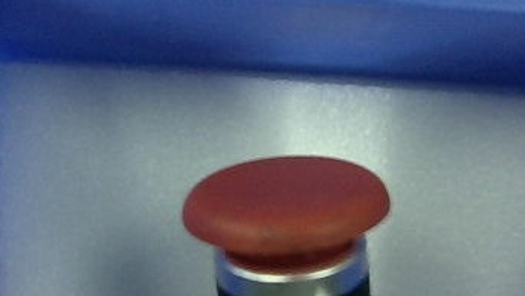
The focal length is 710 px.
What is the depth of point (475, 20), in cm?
13.9
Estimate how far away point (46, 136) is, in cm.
17.5
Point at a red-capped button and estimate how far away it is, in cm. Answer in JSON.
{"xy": [280, 214], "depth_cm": 13.3}
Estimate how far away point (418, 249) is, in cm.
17.7
